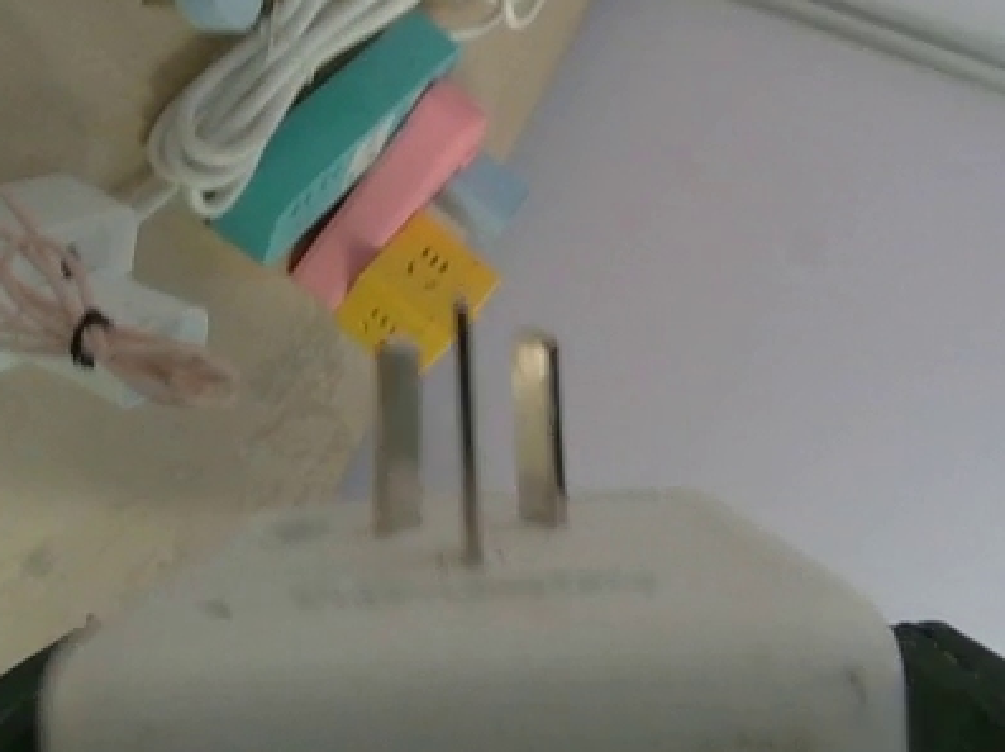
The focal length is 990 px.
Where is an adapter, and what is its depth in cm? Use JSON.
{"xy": [543, 710], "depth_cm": 5.7}
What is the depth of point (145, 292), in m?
0.34
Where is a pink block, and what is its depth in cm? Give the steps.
Position in the image: (434, 145)
Edge pixels: (321, 296), (469, 98)
Size in pixels = sqrt((469 - 321)**2 + (296 - 98)**2) = 247 px
Real size ~ 13.0 cm
Depth = focal length * real size / size in pixels = 990 * 13.0 / 247 = 52.1 cm
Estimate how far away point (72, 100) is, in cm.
33.8
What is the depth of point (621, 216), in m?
0.84
